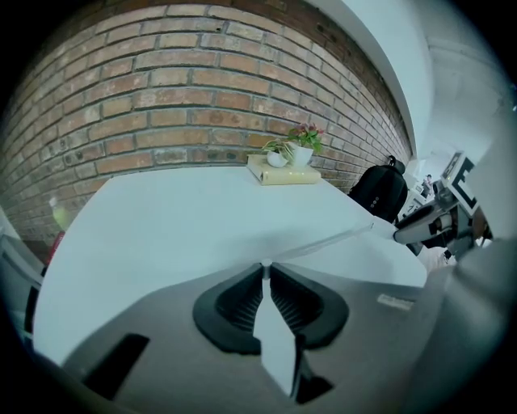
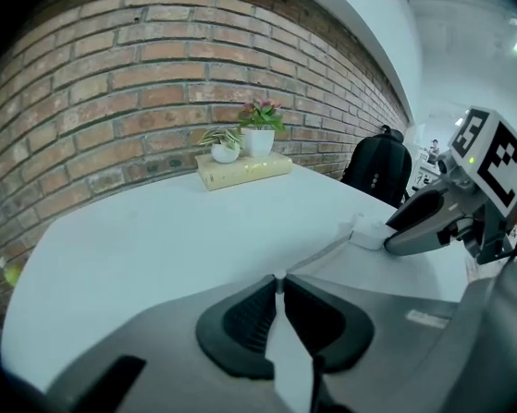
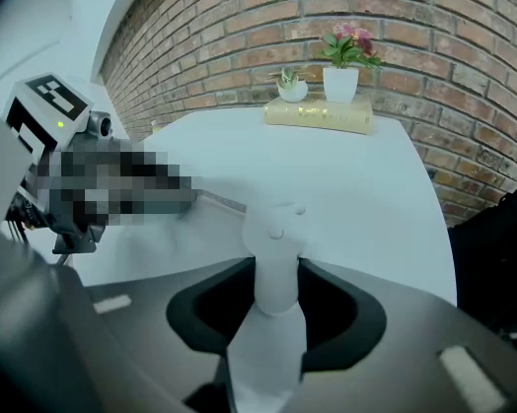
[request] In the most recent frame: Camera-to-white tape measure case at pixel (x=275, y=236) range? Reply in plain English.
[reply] It's roughly 11.2cm from the lens.
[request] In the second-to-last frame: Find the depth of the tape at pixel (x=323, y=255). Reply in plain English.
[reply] That's 14.5cm.
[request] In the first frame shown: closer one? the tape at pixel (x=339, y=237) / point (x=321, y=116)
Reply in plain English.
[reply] That would be the tape at pixel (x=339, y=237).
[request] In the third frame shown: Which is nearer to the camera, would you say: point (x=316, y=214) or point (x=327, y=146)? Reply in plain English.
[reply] Point (x=316, y=214).
